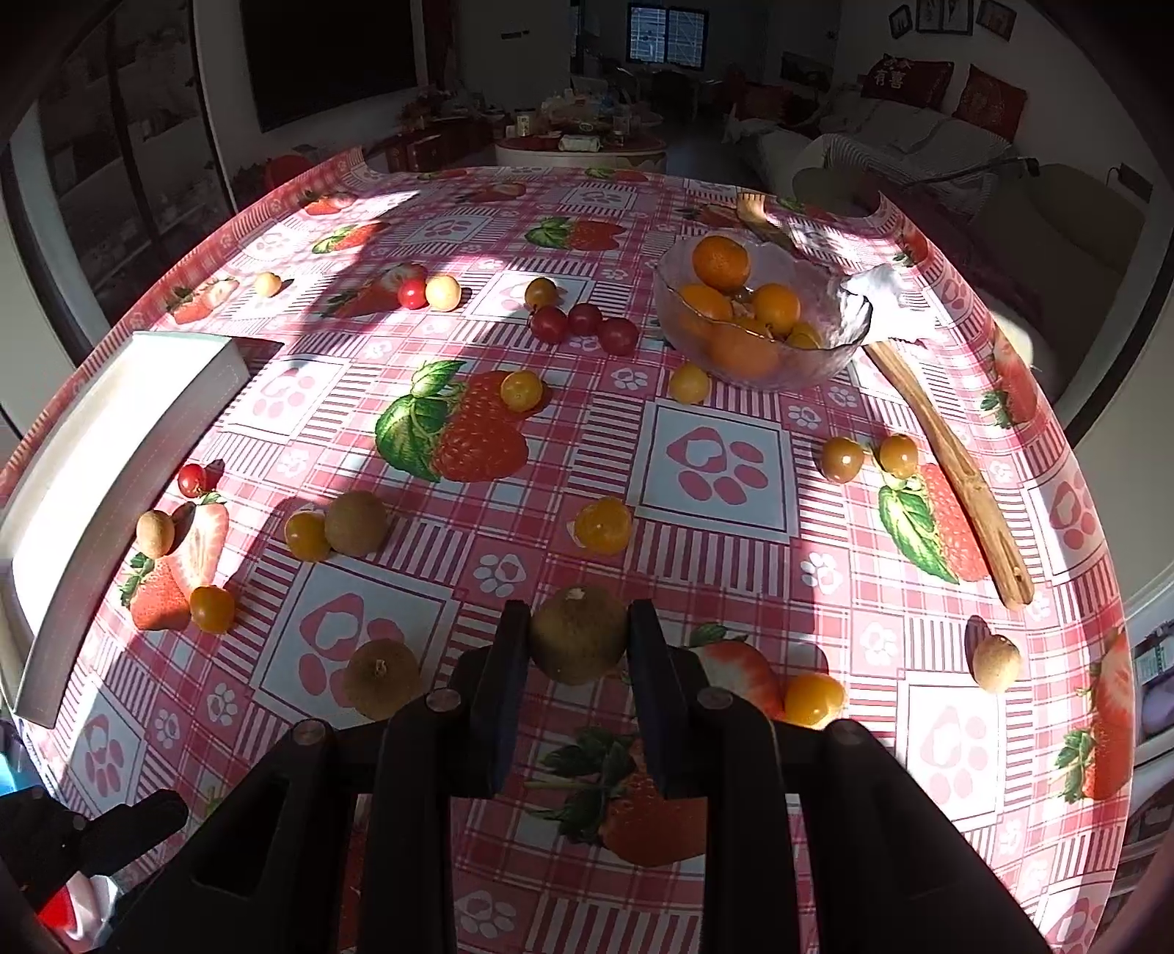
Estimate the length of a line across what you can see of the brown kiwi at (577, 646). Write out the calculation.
Real span ≈ 2.6 cm
Endpoints: (577, 585), (577, 684)
Span in the image = 684 - 585 = 99 px
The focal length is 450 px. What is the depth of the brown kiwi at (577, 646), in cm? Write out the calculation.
Depth = focal length × real span / span in the image = 450 × 2.6 / 99 = 11.8 cm
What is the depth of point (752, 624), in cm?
15.4
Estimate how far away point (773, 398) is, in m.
0.225
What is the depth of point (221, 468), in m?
0.197
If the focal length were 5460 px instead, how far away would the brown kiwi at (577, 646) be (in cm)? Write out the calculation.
Depth = focal length × real span / span in the image = 5460 × 2.6 / 99 = 143.4 cm
